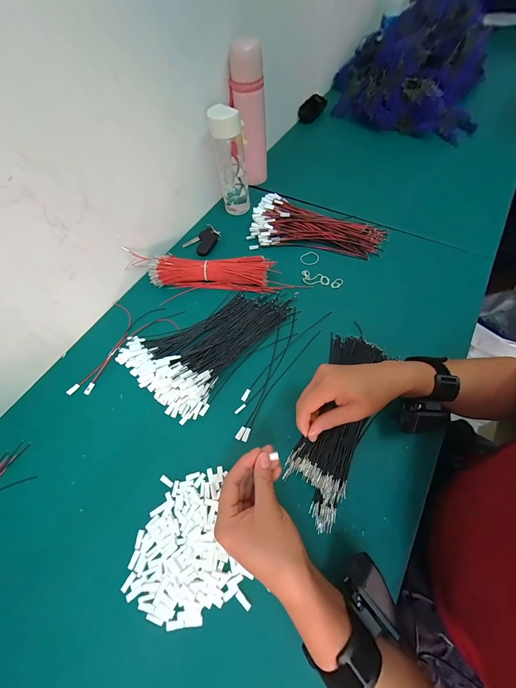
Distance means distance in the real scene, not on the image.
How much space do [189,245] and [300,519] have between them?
0.551m

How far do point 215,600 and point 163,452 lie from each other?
7.07 inches

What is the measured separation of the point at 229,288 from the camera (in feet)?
1.667

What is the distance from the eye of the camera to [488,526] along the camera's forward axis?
381mm

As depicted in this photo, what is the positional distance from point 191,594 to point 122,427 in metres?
0.231

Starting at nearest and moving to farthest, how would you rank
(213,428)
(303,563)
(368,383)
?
(303,563) < (368,383) < (213,428)

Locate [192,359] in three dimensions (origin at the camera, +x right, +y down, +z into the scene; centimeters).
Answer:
(-10.7, 2.5, 42.6)

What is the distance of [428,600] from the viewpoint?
0.349 meters

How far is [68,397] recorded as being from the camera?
425 millimetres

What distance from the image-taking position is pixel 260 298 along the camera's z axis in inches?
19.26

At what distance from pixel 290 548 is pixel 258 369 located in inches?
9.39

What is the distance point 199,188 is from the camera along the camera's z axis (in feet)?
1.875

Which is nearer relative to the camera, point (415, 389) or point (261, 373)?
point (415, 389)

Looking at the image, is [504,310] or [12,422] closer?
[12,422]

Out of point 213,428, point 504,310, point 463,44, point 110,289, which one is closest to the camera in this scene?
point 213,428

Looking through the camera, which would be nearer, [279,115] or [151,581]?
[151,581]

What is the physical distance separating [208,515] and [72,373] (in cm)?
32.5

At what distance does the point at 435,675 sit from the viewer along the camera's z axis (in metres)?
0.360

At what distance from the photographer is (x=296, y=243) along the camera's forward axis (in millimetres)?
550

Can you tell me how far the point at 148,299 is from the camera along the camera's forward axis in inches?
20.33

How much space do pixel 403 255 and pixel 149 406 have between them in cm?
56.0

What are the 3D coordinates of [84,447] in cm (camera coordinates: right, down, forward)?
(-26.1, 15.6, 39.1)

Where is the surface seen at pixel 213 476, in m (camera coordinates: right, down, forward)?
(-0.061, 0.182, 0.357)
